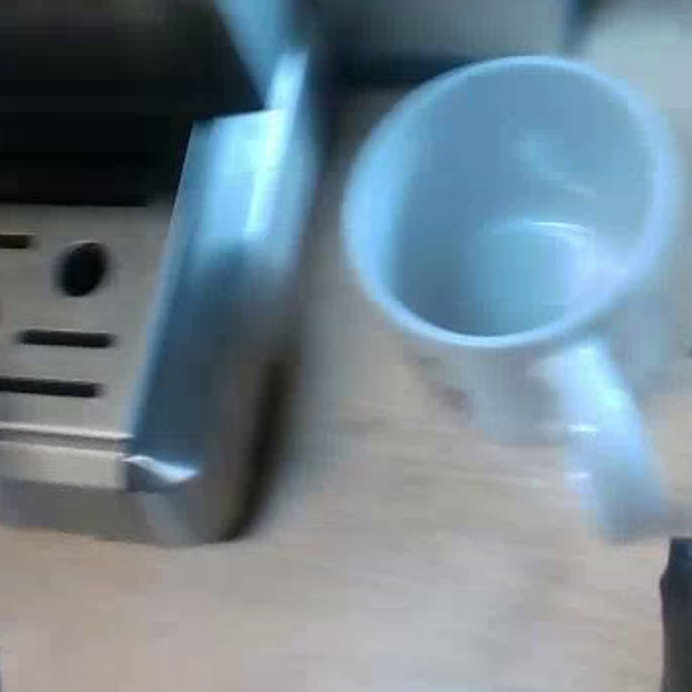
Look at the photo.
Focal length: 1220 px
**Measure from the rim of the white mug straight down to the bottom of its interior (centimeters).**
Roughly 8 cm.

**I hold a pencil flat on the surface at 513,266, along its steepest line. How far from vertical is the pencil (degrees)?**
Roughly 70 deg.

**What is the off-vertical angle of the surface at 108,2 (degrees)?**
Roughly 2 deg.

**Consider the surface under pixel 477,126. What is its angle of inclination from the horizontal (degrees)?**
Roughly 84 deg.

